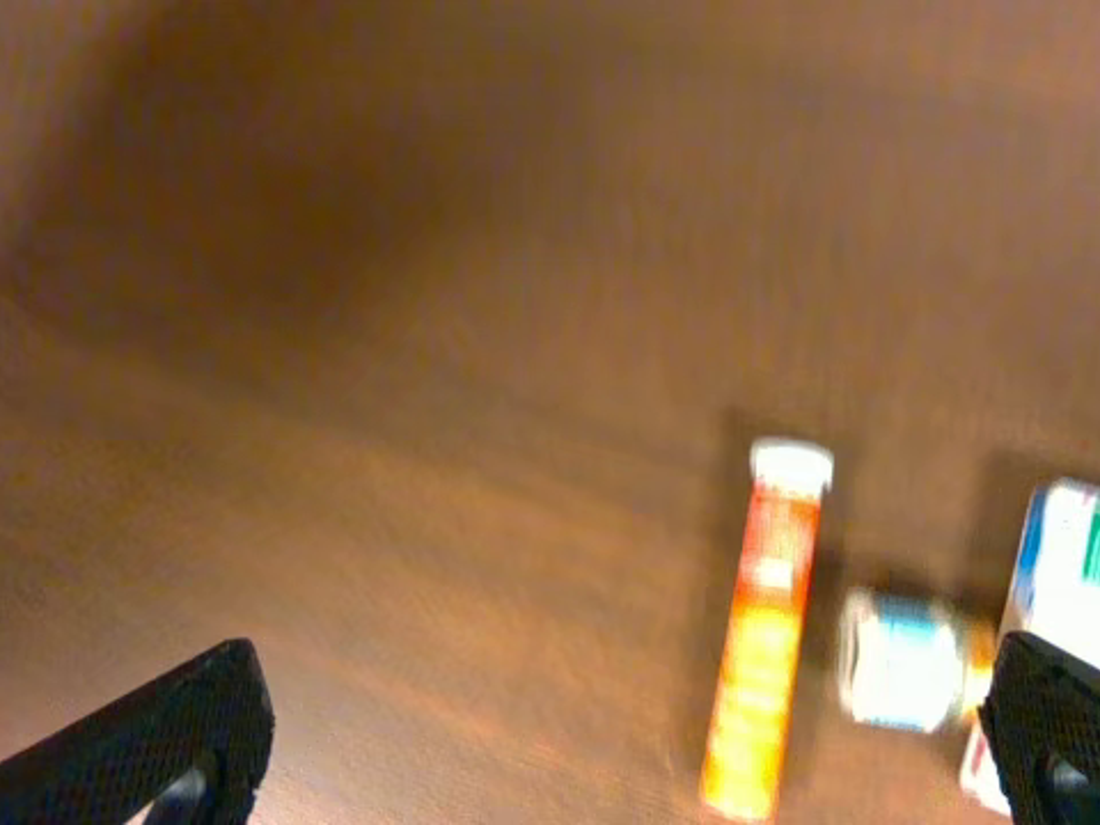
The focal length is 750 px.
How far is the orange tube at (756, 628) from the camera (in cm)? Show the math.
True size ≈ 2.6 cm
Endpoints: (730, 624), (798, 635)
Size in pixels = √((798 - 730)² + (635 - 624)²) = 69 px
Depth = focal length · true size / size in pixels = 750 · 2.6 / 69 = 28.3 cm
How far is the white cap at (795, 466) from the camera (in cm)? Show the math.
True size ≈ 3.3 cm
Endpoints: (749, 455), (829, 475)
Size in pixels = √((829 - 749)² + (475 - 455)²) = 82 px
Depth = focal length · true size / size in pixels = 750 · 3.3 / 82 = 30.2 cm
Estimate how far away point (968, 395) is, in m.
0.33
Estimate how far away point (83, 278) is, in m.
0.39
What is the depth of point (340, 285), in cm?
37.8
